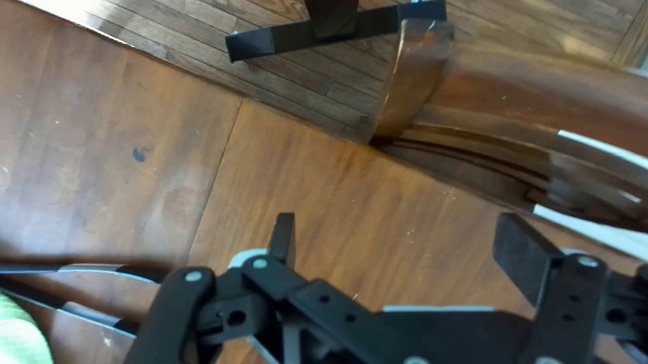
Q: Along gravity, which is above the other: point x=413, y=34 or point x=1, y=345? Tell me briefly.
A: The one that's higher is point x=413, y=34.
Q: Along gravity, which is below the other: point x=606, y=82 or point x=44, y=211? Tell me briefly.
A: The one that's lower is point x=44, y=211.
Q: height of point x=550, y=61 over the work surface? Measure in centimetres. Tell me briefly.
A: Relative to the work surface, the height of point x=550, y=61 is 17.7 cm.
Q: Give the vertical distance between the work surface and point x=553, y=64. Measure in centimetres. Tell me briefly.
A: Measured up from the work surface, point x=553, y=64 is at 17.6 cm.
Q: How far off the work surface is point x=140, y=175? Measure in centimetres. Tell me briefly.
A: Point x=140, y=175 is 0.0 cm above the work surface.
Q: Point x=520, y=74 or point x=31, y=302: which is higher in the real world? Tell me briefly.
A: The one that's higher is point x=520, y=74.
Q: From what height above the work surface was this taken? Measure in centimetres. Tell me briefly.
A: The camera is 45.1 cm above the work surface.
